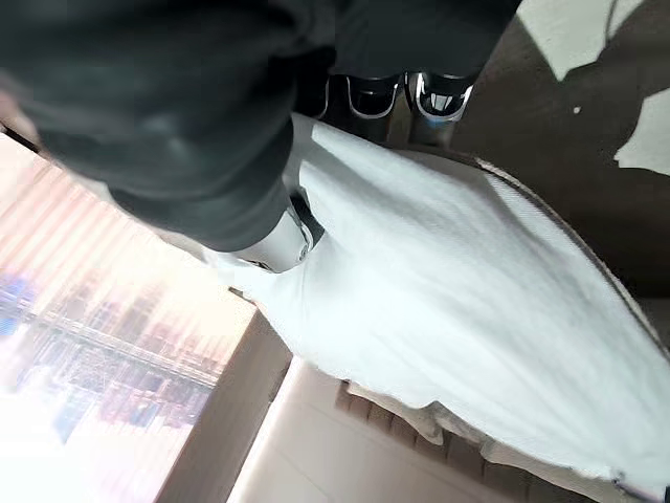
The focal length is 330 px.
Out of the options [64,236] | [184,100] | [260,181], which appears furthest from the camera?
[64,236]

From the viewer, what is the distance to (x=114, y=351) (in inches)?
61.20

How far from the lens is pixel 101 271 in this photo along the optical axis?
59.17 inches

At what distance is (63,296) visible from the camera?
1414 mm

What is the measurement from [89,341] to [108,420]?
0.38 m

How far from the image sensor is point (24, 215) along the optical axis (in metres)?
1.30

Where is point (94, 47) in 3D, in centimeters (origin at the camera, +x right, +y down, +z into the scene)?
(-3.6, -3.5, 5.3)

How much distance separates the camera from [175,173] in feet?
0.22

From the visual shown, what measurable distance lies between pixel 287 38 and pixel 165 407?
1942 millimetres

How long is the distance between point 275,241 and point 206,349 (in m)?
1.85

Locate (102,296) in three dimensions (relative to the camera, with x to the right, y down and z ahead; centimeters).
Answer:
(-98.4, 13.2, 151.0)

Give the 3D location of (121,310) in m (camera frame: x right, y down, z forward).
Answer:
(-0.929, 0.206, 1.569)

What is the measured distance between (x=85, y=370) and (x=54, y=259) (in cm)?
50.5

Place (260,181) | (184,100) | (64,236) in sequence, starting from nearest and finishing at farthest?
(184,100)
(260,181)
(64,236)

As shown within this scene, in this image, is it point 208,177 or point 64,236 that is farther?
point 64,236

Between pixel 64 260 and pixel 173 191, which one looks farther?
pixel 64 260

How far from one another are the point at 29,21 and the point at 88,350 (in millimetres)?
1788

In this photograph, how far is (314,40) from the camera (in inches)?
2.98

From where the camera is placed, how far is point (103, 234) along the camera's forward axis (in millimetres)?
1496

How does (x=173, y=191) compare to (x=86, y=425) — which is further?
(x=86, y=425)

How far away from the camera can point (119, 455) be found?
5.082 ft

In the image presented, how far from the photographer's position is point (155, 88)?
57 millimetres

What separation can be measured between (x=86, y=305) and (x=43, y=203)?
0.45 m
